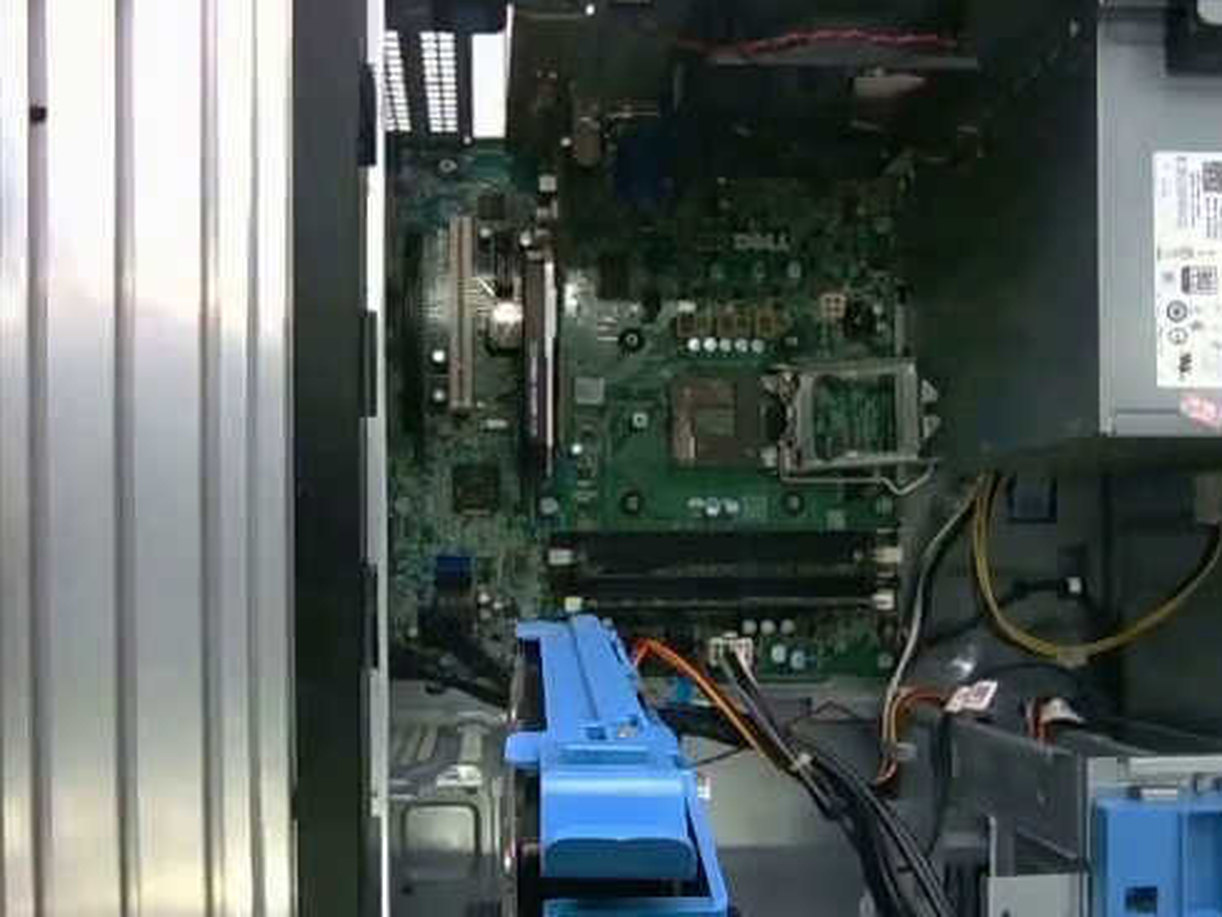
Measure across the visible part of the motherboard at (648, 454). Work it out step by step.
Real span ≈ 20.2 cm
Edge pixels: (638, 632), (665, 195)
Apparent span = √((665 - 638)² + (632 - 195)²) = 438 px
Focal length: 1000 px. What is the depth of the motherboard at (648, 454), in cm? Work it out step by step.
Distance from the camera = focal length × real span / apparent span = 1000 × 20.2 / 438 = 46.1 cm
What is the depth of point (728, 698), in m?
0.409
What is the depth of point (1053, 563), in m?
0.476
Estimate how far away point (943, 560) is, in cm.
47.1
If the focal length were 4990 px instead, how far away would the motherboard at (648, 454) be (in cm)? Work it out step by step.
Distance from the camera = focal length × real span / apparent span = 4990 × 20.2 / 438 = 230.1 cm
